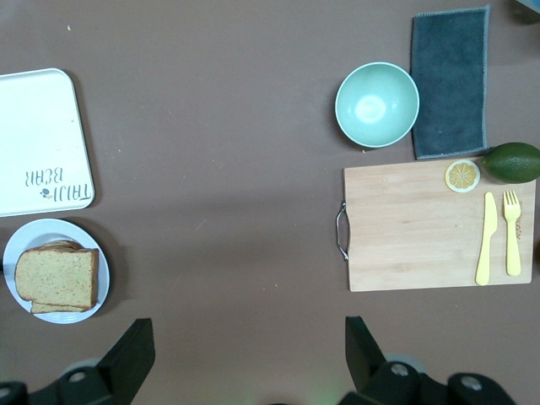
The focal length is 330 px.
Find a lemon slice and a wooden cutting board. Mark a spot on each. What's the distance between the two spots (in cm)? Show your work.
Lemon slice: pixel (461, 177), depth ≈ 57.0 cm
Wooden cutting board: pixel (415, 234), depth ≈ 59.7 cm
Gap in the image plane ≈ 12.4 cm
Depth gap = 59.7 - 57.0 = 2.7 cm
Straight-line distance = √(gap in the image plane² + depth gap²) = √(12.4² + 2.7²) = 12.7 cm
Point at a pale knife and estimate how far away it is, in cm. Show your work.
Pixel: (490, 211)
Edge pixels: (482, 285), (492, 196)
Apparent span = √((492 - 482)² + (285 - 196)²) = 90 px
Actual span ≈ 16.7 cm
Distance = focal length · actual span / apparent span = 330 · 16.7 / 90 = 61.2 cm
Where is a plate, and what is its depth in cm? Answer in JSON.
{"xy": [38, 232], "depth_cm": 64.3}
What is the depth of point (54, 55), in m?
0.61
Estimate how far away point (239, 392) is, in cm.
69.4
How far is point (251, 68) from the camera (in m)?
0.58
